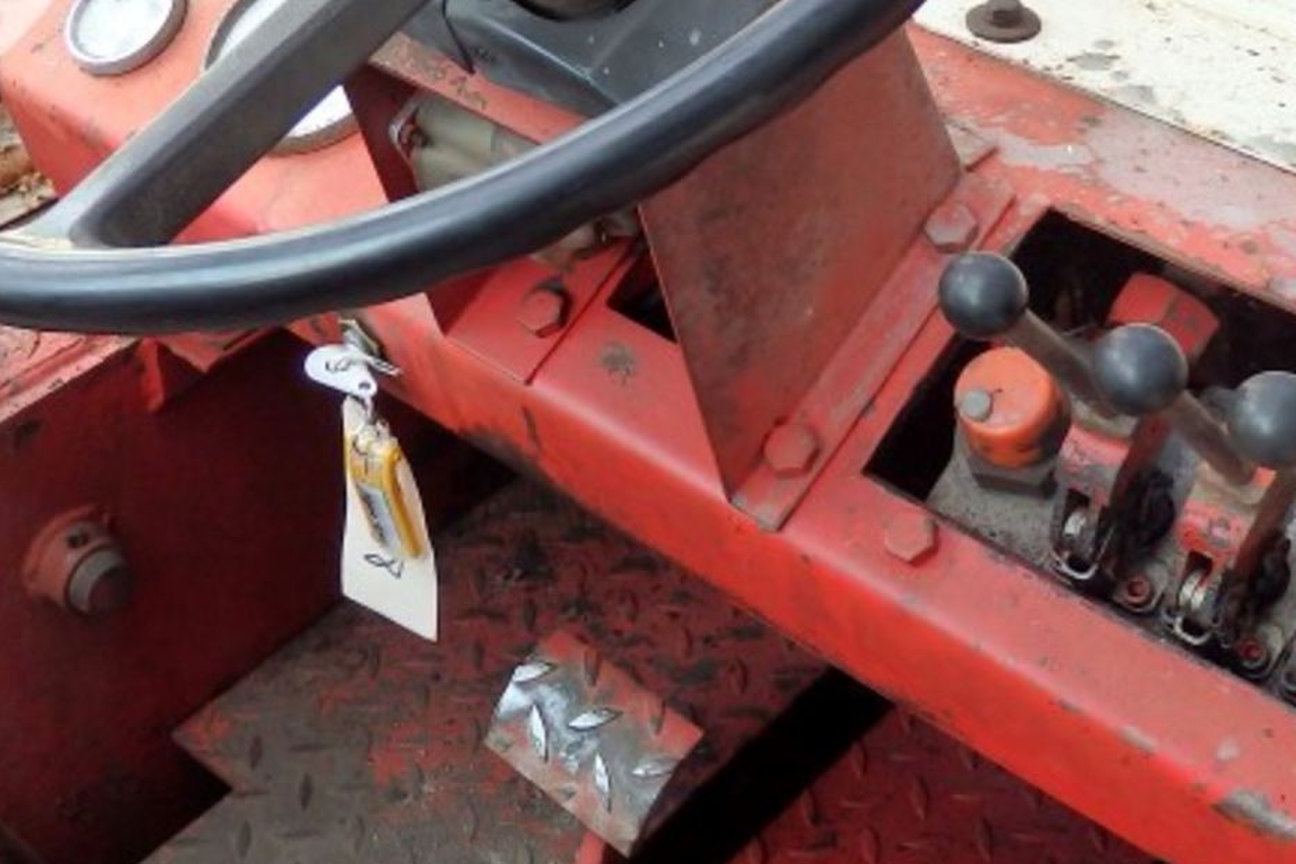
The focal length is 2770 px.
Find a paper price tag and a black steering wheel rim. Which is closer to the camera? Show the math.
Paper price tag: at (386, 527), depth ≈ 108.2 cm
Black steering wheel rim: at (773, 37), depth ≈ 70.4 cm
Compare the depths: 70.4 < 108.2
Closer to the camera: black steering wheel rim
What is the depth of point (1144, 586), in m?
0.92
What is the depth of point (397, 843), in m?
1.27
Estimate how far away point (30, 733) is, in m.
1.27
